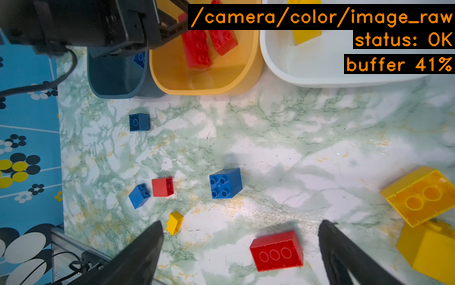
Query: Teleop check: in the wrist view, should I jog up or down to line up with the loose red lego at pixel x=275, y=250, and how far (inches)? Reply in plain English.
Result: Viewed through the wrist-mounted camera, the loose red lego at pixel x=275, y=250 is displaced vertically from the gripper's boresight by 5.1 in down.
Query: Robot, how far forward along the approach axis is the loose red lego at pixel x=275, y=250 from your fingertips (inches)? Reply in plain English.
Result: Depth-wise, along the approach, the loose red lego at pixel x=275, y=250 lies in front of the fingers by 2.5 in.
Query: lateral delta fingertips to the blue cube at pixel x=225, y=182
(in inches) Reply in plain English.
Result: In the left-right direction, the blue cube at pixel x=225, y=182 is displaced from the claw by 0.7 in left.
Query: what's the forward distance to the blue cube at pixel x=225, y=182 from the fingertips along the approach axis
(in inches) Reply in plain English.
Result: For the fingertips to be even with the blue cube at pixel x=225, y=182, the arm must advance 4.2 in.
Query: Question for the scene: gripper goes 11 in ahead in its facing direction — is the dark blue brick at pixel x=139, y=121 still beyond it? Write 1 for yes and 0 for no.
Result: 0
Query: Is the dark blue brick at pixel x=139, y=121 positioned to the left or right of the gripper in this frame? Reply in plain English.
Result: Relative to the gripper, the dark blue brick at pixel x=139, y=121 is on the left.
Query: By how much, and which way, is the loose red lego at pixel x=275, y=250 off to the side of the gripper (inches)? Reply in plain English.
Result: The horizontal offset in the image from the tool tip to the loose red lego at pixel x=275, y=250 is 1.9 in right.
